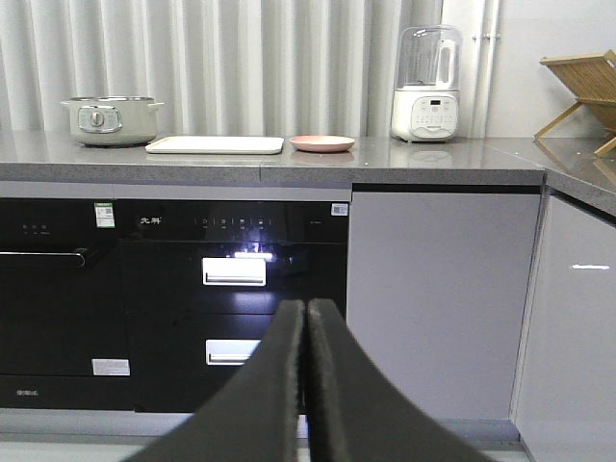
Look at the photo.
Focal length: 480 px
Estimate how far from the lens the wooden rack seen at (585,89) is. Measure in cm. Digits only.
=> 152
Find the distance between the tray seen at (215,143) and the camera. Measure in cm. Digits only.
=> 143
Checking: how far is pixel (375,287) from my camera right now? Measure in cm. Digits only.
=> 124
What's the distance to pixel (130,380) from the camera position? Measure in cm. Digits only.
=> 134
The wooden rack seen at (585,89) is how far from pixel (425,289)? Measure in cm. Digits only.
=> 87
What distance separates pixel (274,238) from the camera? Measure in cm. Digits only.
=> 121
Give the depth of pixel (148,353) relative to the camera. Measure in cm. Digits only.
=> 131
